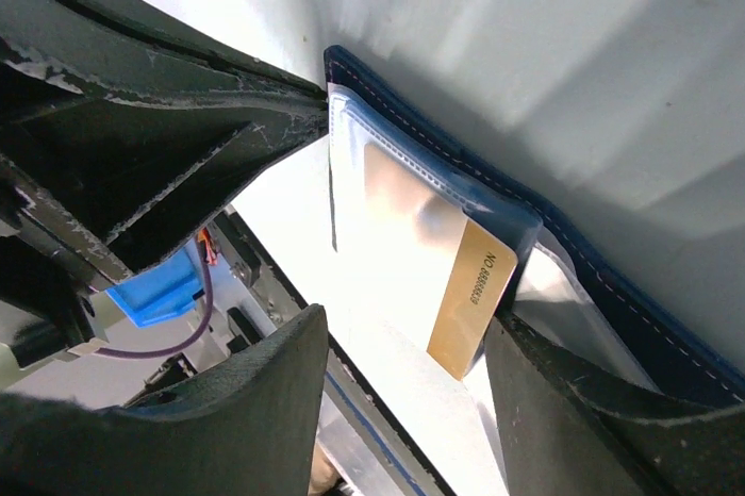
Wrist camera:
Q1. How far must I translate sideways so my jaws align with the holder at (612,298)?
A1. Right 5cm.

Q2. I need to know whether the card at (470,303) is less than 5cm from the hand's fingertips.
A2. Yes.

